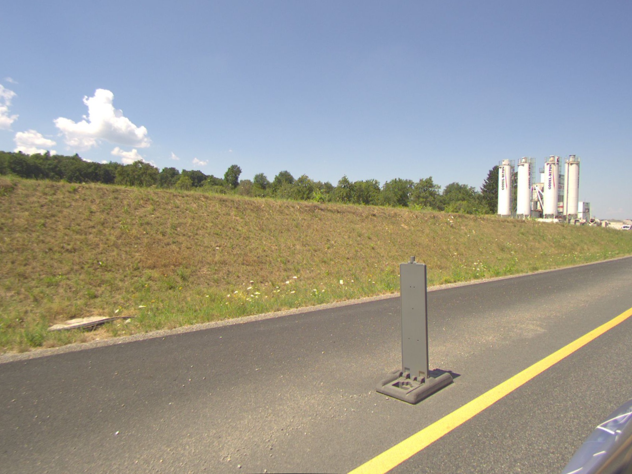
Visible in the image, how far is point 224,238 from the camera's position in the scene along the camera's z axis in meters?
12.7

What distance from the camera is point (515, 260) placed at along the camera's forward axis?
22574 mm

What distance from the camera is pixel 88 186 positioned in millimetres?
11609

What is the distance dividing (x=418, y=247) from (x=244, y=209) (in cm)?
899

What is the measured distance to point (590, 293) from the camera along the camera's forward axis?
10434 mm

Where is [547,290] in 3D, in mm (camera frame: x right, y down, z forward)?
(6216, 1380, 10959)

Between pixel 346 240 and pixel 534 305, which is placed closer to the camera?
pixel 534 305

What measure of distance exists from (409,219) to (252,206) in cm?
1027

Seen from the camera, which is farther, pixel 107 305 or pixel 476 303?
pixel 476 303

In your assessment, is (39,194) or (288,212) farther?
(288,212)

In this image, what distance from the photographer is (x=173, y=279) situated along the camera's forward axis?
990 centimetres

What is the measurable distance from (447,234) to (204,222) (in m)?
14.9

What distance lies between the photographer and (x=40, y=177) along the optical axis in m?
10.8

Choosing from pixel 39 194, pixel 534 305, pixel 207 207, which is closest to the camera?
pixel 534 305

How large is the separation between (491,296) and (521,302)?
94cm

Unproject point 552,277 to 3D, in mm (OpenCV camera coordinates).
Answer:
(8316, 1369, 14358)

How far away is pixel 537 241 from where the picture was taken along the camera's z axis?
30.8 metres

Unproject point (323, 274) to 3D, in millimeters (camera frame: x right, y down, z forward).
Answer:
(236, 1214, 13263)

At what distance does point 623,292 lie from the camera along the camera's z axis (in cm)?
1078

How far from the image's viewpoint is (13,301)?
7482 mm

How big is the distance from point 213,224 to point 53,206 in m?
4.65

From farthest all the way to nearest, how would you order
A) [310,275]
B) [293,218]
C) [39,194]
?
1. [293,218]
2. [310,275]
3. [39,194]

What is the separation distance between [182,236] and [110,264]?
254 cm
